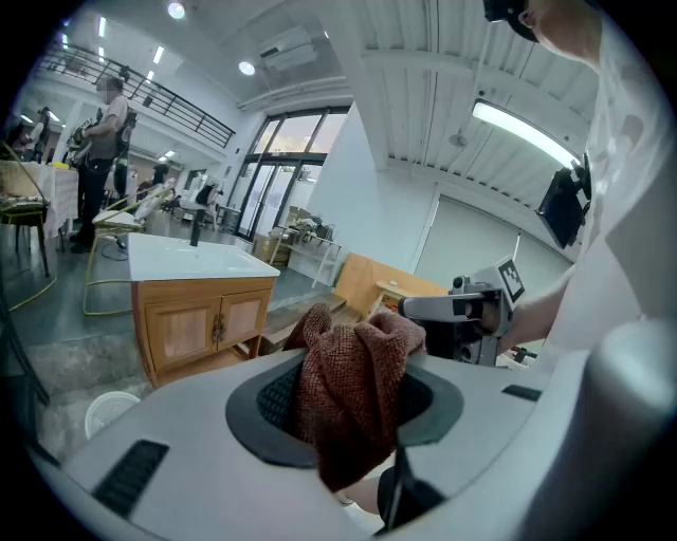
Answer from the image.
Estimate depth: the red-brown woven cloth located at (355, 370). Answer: 0.08 m
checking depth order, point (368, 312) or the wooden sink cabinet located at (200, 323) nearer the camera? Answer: The wooden sink cabinet located at (200, 323)
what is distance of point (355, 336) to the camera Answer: 0.09 m
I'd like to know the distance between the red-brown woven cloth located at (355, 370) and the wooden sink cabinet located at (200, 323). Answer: 0.67 m
